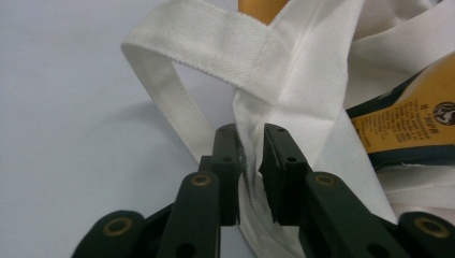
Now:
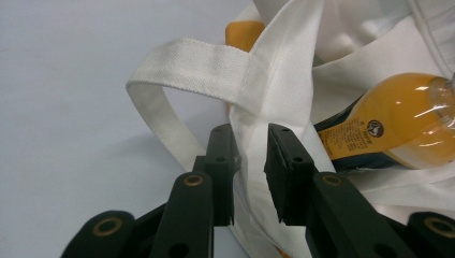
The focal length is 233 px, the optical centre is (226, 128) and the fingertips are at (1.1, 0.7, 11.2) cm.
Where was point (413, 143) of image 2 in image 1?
out of view
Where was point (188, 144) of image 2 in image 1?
[198, 127]
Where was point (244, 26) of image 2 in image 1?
out of view
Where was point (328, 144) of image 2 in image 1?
[366, 134]
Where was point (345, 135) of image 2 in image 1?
[393, 123]
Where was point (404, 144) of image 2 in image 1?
out of view
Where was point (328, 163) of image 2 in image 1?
[363, 158]
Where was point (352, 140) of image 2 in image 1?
[405, 128]
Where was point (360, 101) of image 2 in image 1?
[417, 79]
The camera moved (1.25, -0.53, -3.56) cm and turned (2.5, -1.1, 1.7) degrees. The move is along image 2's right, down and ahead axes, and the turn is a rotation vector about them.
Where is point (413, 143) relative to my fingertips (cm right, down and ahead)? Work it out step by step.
Match in image 1: out of view, so can't triangulate
Depth by eye ≈ 12.7 cm
Right of the camera = (x − centre x) × depth ÷ focal length = (413 − 226) × 12.7 ÷ 233 = 10.2 cm
Down from the camera = (y − centre y) × depth ÷ focal length = (143 − 128) × 12.7 ÷ 233 = 0.8 cm
From the fingertips = (right, down, depth) − fingertips = (10.2, 0.8, 12.7) − (1.1, 0.7, 11.2) = (9.1, 0.1, 1.5) cm
Is that point where the fingertips would close? no
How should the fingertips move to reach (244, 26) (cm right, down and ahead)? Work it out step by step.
Match in image 1: out of view, so can't triangulate
Depth by eye ≈ 22.1 cm
Right of the camera = (x − centre x) × depth ÷ focal length = (244 − 226) × 22.1 ÷ 233 = 1.7 cm
Down from the camera = (y − centre y) × depth ÷ focal length = (26 − 128) × 22.1 ÷ 233 = -9.7 cm
From the fingertips = (right, down, depth) − fingertips = (1.7, -9.7, 22.1) − (1.1, 0.7, 11.2) = (0.6, -10.4, 10.9) cm
Is that point where the fingertips would close? no
